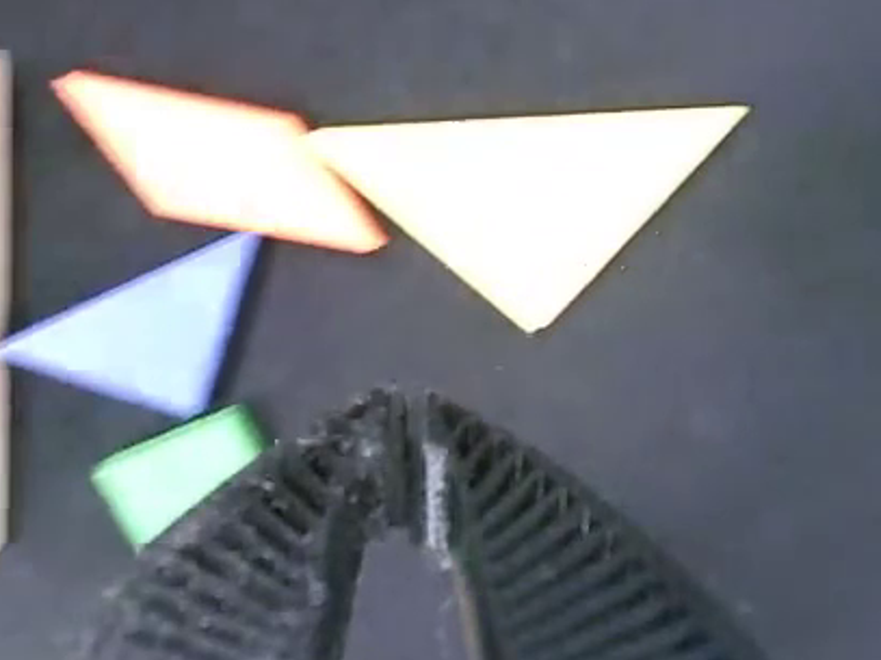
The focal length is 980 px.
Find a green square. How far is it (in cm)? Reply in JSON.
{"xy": [176, 470], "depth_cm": 23.7}
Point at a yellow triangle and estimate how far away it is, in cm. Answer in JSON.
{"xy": [527, 193], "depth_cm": 23.3}
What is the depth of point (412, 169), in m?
0.23
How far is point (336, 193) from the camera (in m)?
0.23
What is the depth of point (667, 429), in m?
0.25
